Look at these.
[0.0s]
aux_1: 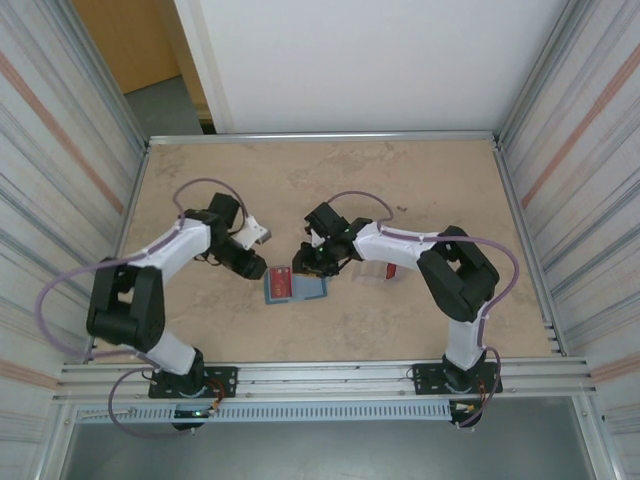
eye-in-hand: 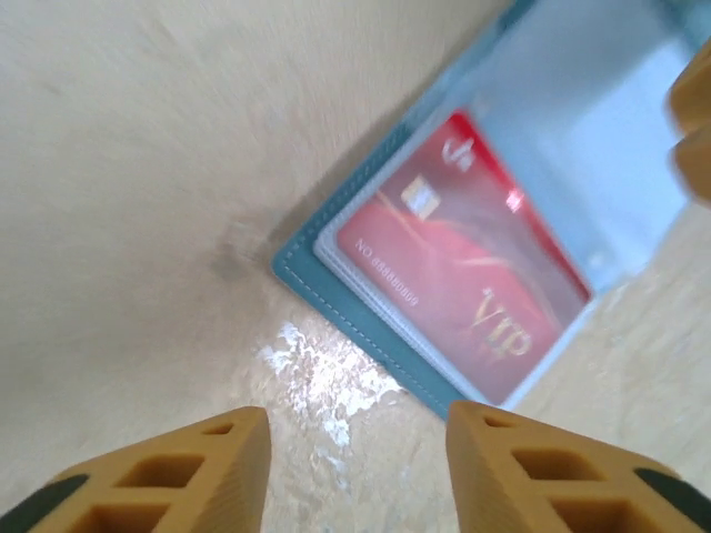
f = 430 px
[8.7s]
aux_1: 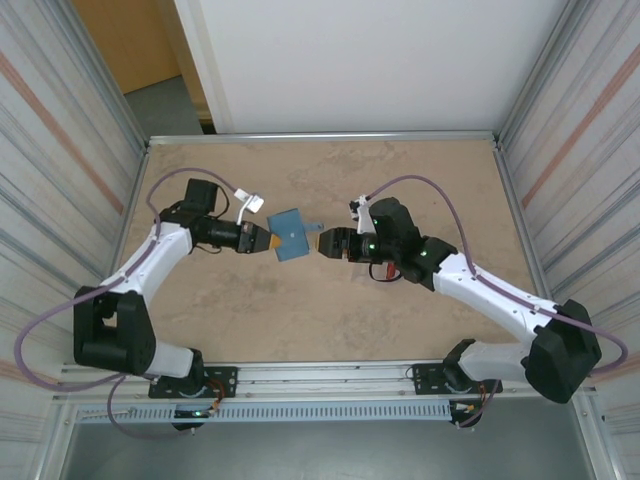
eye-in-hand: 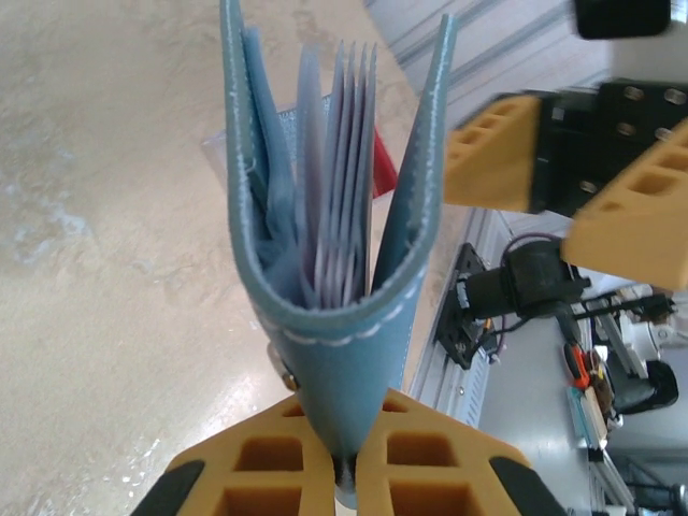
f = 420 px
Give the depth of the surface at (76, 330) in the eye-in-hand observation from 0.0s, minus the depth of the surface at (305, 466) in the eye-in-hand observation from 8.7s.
5.3 centimetres.
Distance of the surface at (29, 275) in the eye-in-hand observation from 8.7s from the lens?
Approx. 21.3 centimetres.
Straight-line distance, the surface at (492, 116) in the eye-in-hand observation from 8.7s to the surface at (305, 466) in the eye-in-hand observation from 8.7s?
Approx. 18.4 centimetres.
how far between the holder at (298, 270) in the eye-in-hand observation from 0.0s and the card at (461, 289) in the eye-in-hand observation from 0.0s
Approx. 5.1 centimetres.
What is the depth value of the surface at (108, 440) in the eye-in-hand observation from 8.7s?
Approx. 21.7 centimetres.
